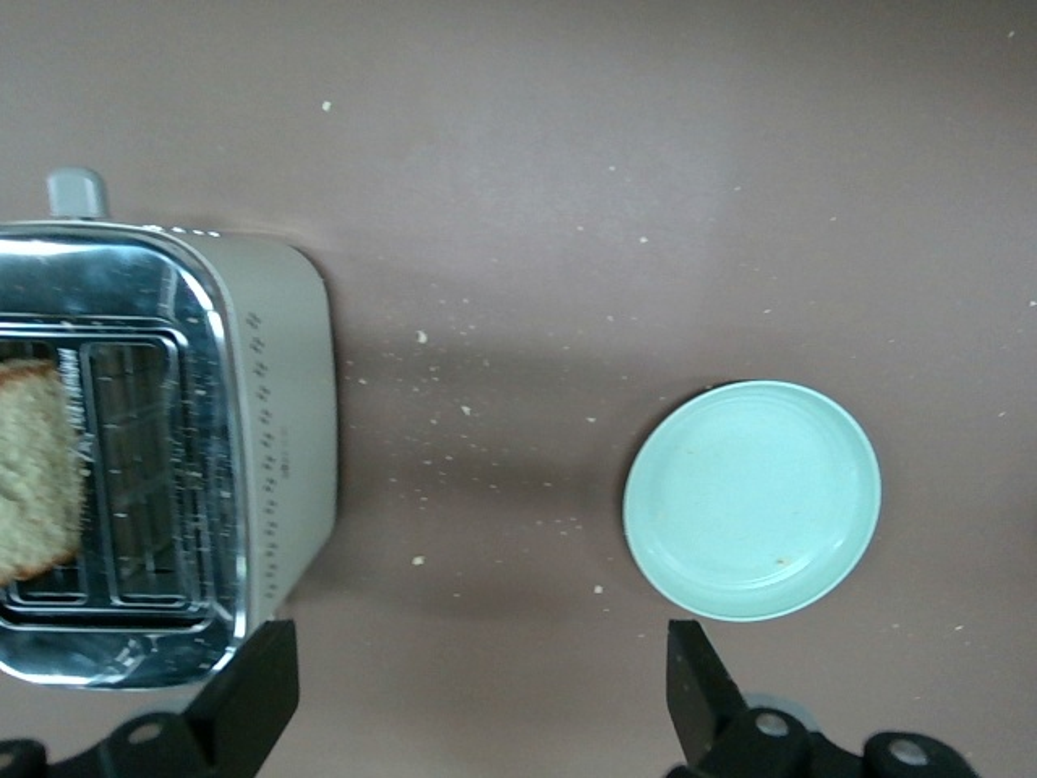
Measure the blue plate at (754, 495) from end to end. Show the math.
Physical span ≈ 20.2 cm
Endpoints: (624, 500), (879, 500)
Apparent span = 879 − 624 = 255 px
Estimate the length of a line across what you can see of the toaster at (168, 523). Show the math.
Physical span ≈ 24.2 cm
Endpoints: (168, 227), (168, 686)
Apparent span = 686 − 227 = 459 px
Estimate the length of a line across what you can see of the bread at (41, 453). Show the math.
Physical span ≈ 10.9 cm
Endpoints: (41, 360), (41, 572)
Apparent span = 572 − 360 = 212 px
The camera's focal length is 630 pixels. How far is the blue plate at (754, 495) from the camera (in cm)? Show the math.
Distance from the camera = focal length × physical span ÷ apparent span = 630 × 20.2 ÷ 255 = 49.9 cm
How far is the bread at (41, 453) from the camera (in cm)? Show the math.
Distance from the camera = focal length × physical span ÷ apparent span = 630 × 10.9 ÷ 212 = 32.4 cm
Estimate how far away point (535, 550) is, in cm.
51.9
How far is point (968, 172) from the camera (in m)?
0.459
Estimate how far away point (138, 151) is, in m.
0.453
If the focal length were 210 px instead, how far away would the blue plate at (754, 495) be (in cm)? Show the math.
Distance from the camera = focal length × physical span ÷ apparent span = 210 × 20.2 ÷ 255 = 16.6 cm
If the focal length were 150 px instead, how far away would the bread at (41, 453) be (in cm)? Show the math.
Distance from the camera = focal length × physical span ÷ apparent span = 150 × 10.9 ÷ 212 = 7.7 cm
